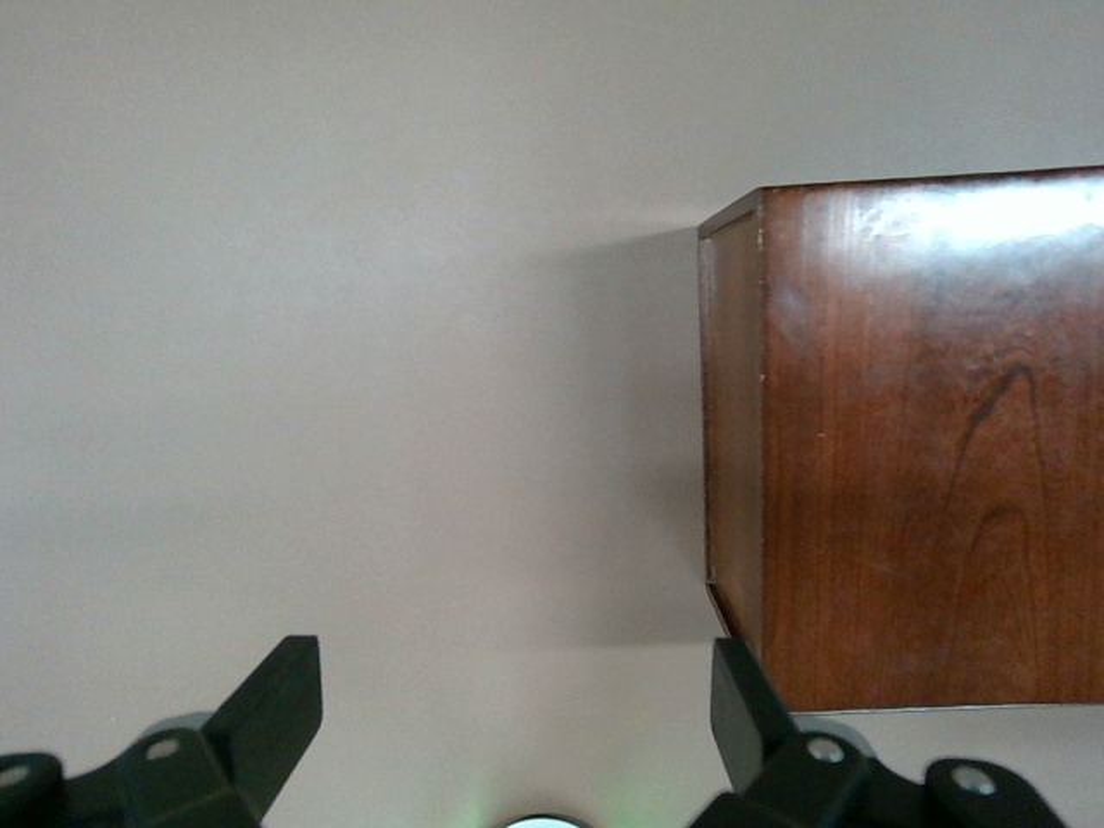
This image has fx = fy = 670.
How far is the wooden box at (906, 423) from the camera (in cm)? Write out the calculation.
Real span: about 33.6 cm
Edges: (900, 181), (914, 704)
Apparent span = sqrt((914 - 900)^2 + (704 - 181)^2) = 523 px
Distance = focal length * real span / apparent span = 670 * 33.6 / 523 = 43.0 cm
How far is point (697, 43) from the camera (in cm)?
57.2
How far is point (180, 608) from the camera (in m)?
0.676
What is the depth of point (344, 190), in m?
0.603
